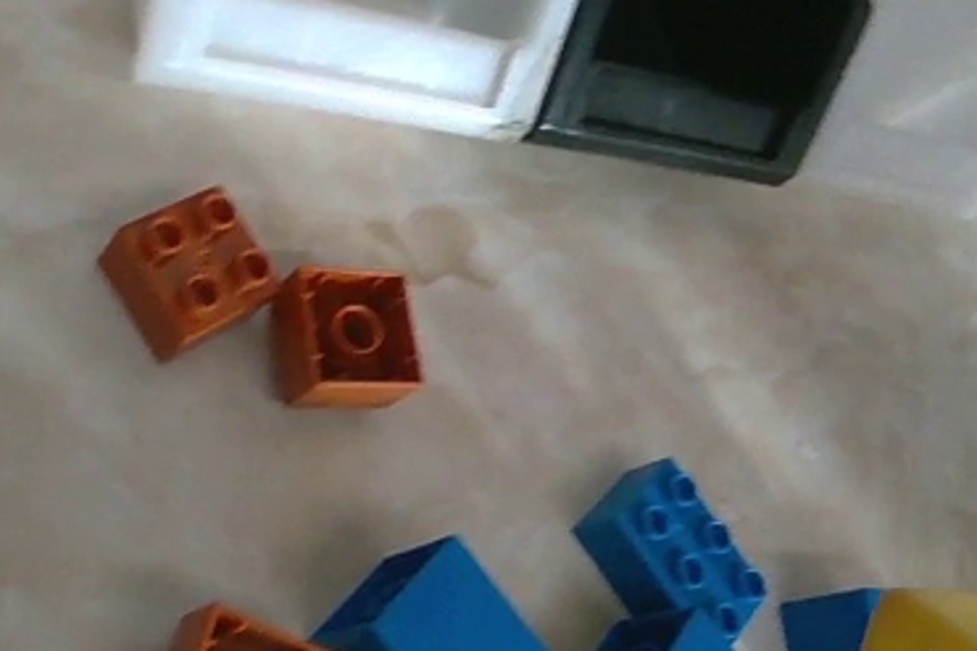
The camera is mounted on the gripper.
1. Which direction, right or left as seen in the image, should the orange lego at (x=185, y=264) be nudged to get it closer to the blue brick at (x=433, y=639)?
Right
2. Starting at the blue brick at (x=433, y=639) and applying the offset to the orange lego at (x=185, y=264) twice, on which side of the orange lego at (x=185, y=264) do you land, left or right?
Left
